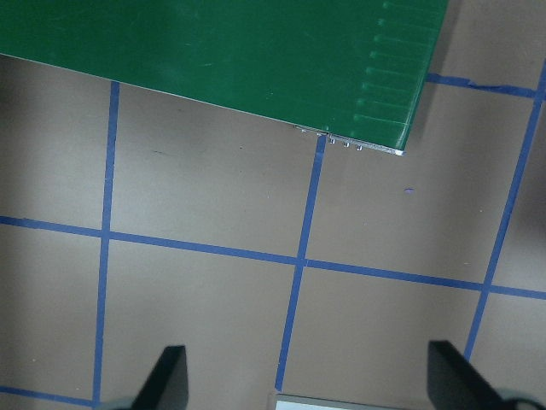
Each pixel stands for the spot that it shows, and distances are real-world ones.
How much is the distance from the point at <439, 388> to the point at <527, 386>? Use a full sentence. The estimated distance from the point at <527, 386> to the point at <439, 388> is 52.1 cm.
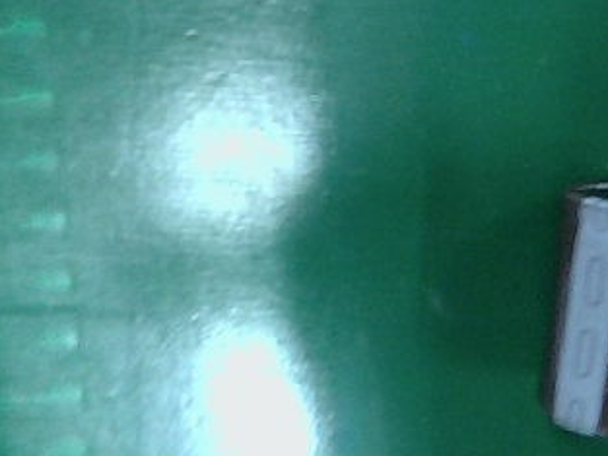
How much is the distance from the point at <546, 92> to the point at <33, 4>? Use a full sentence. The estimated distance from the point at <33, 4> to the point at <546, 92> is 11.2 cm.
